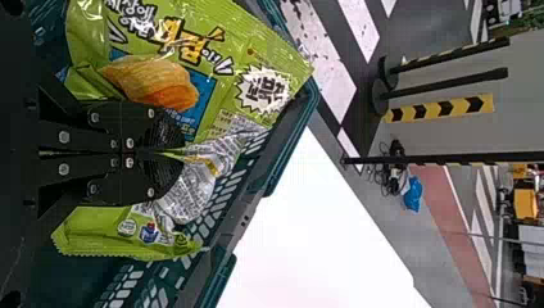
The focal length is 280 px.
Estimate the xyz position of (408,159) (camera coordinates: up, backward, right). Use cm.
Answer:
(-4.3, -168.2, 82.8)

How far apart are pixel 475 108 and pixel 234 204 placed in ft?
7.835

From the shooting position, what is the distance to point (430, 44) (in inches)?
142.78

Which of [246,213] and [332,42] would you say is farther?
[332,42]

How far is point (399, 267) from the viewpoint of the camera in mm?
793

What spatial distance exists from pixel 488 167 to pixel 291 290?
7597 mm

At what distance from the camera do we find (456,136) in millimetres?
2287

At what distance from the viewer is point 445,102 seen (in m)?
2.159

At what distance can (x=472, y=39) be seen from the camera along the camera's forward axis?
18.614ft

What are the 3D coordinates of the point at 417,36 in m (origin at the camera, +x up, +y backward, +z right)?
(1.386, -3.290, 1.733)

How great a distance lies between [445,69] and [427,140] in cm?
66.0

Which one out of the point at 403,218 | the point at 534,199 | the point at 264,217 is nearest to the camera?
the point at 264,217

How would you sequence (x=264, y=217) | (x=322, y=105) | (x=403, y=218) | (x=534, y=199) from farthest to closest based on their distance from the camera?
1. (x=534, y=199)
2. (x=403, y=218)
3. (x=322, y=105)
4. (x=264, y=217)

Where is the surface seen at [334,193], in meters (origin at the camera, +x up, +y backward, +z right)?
(-0.084, -0.576, 0.128)

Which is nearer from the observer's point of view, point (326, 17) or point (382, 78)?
point (326, 17)

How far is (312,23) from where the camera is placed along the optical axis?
1816mm

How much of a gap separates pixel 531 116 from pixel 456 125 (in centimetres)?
44.9

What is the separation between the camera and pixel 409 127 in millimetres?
2473

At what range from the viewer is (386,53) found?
2.629 metres

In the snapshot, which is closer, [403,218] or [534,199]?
[403,218]

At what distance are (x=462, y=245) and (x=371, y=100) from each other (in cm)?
369.7

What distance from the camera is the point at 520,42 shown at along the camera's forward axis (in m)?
2.187

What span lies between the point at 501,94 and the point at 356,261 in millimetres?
2074
